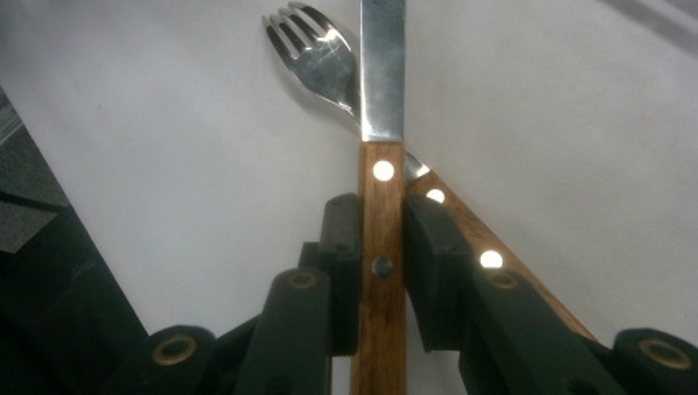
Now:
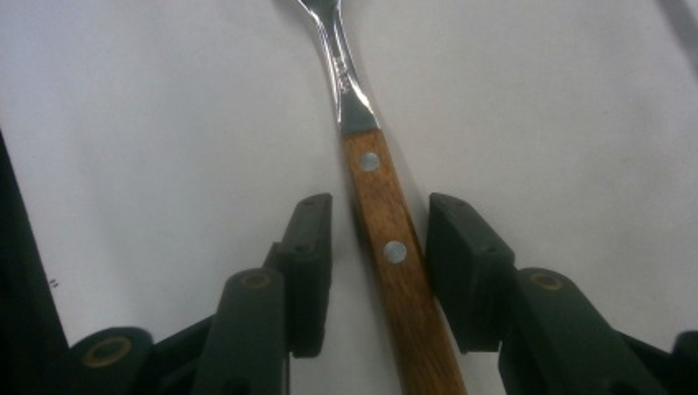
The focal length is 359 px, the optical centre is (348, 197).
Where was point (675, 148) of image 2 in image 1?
[679, 96]
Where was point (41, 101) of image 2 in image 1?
[143, 256]
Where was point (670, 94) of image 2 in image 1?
[649, 58]
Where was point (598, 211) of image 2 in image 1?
[643, 170]
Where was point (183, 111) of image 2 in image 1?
[259, 221]
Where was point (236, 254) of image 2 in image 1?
hidden
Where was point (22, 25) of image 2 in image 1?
[115, 203]
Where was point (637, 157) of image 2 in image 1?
[651, 114]
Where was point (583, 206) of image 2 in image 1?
[628, 170]
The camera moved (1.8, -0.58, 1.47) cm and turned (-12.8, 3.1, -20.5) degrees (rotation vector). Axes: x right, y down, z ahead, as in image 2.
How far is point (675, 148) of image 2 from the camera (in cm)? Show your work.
Same point in image 1: (679, 96)
Lens distortion: small
Corrected for the turn = (679, 96) rotated by (12.8, -3.1, 20.5) degrees = (688, 137)
Parallax in x = 688 - 675 = 13 px
Pixels from centre = 688 - 348 = 340 px
Depth = (focal length * move right - pixels from centre * move ahead) / parallax = (359 * 1.8 - 340 * 1.47) / 13 = (646.2 - 499.8) / 13 = 146.4 / 13 = 11.3 cm
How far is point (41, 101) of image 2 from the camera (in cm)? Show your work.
Same point in image 1: (143, 256)
Lens distortion: small
Corrected for the turn = (143, 256) rotated by (12.8, -3.1, 20.5) degrees = (121, 95)
Parallax in x = 121 - 41 = 80 px
Pixels from centre = 121 - 348 = -227 px
Depth = (focal length * move right - pixels from centre * move ahead) / parallax = (359 * 1.8 - (-227) * 1.47) / 80 = (646.2 - (-333.69)) / 80 = 979.89 / 80 = 12.2 cm
